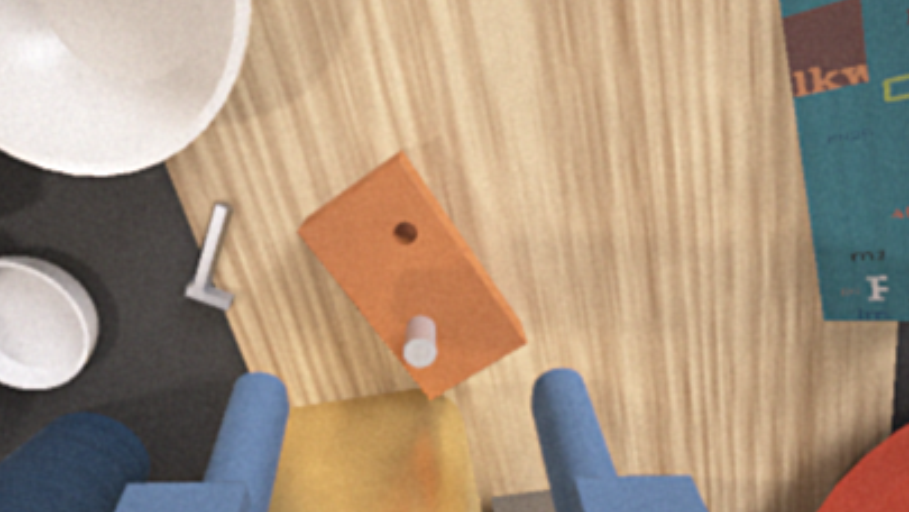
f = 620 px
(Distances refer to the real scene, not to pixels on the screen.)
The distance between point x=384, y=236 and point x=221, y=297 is 6.6 centimetres.
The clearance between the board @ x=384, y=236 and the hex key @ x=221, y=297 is 2.4 centimetres.
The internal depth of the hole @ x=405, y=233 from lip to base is 0.6 centimetres.
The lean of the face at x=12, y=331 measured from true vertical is 90 degrees.
